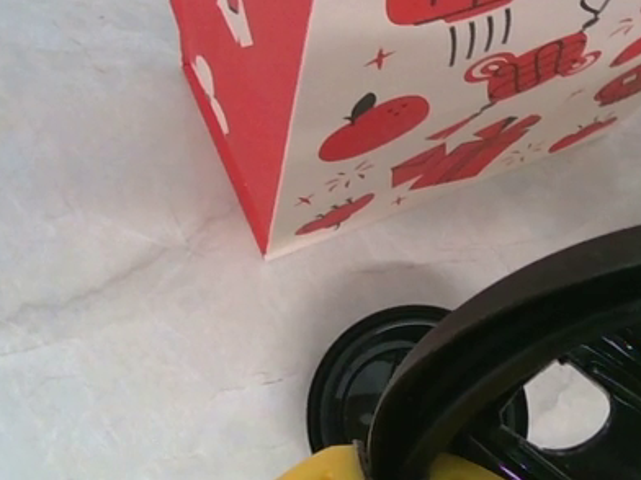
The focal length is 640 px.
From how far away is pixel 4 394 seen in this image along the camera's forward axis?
271 mm

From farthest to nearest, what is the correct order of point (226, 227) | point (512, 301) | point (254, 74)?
point (226, 227)
point (254, 74)
point (512, 301)

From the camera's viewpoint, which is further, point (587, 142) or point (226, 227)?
point (587, 142)

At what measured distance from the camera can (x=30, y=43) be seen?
0.320 meters

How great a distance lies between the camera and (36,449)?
0.266 m

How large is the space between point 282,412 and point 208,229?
0.294 feet

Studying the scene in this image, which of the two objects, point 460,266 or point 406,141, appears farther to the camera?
point 460,266

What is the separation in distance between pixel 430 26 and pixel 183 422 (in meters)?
0.194

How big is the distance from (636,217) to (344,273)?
0.169 meters

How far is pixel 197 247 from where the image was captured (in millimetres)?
300

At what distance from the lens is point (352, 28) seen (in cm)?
14.8

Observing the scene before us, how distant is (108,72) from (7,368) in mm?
143

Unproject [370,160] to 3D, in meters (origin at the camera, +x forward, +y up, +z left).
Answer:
(0.234, 0.029, -0.019)

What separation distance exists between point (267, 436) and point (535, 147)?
0.620ft

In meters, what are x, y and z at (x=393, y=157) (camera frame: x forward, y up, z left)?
(0.241, 0.031, -0.028)

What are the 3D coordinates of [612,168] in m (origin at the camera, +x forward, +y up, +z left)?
(0.346, 0.040, -0.164)

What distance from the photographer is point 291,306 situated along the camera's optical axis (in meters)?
0.297

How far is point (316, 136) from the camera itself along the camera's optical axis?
195 millimetres

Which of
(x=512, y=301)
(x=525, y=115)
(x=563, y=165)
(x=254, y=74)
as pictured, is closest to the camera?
(x=512, y=301)

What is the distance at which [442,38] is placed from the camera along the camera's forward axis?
0.547ft

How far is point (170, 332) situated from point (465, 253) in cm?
14.4

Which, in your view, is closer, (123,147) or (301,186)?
(301,186)

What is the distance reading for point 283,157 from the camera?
0.200 meters
